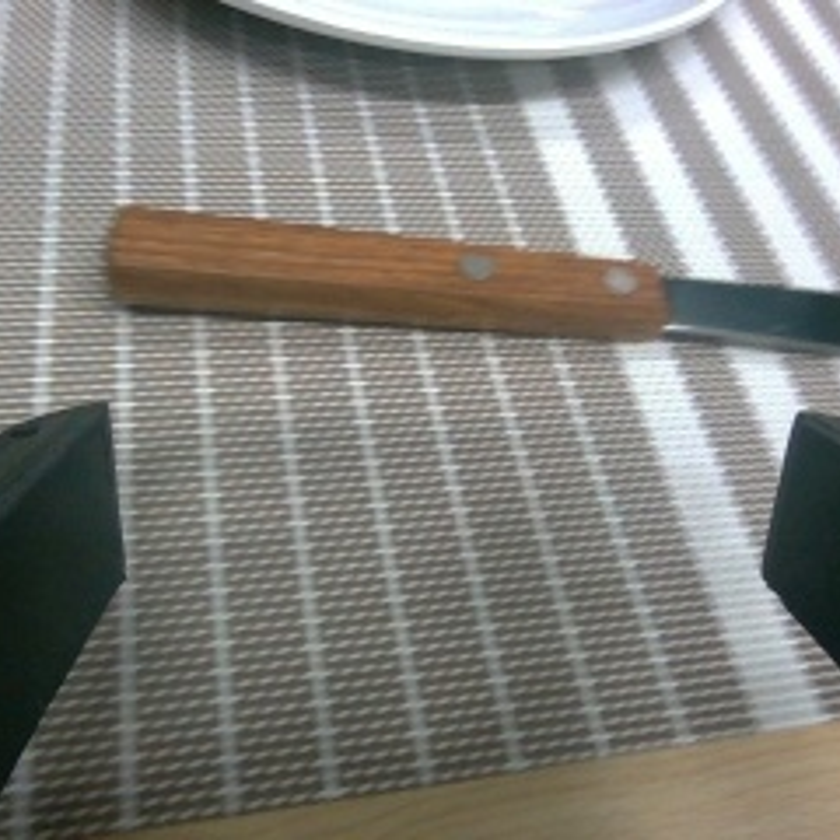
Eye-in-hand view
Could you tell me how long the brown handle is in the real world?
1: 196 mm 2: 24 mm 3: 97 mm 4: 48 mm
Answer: 3
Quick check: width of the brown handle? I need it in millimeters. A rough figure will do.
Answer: 15 mm
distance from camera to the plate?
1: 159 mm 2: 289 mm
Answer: 1
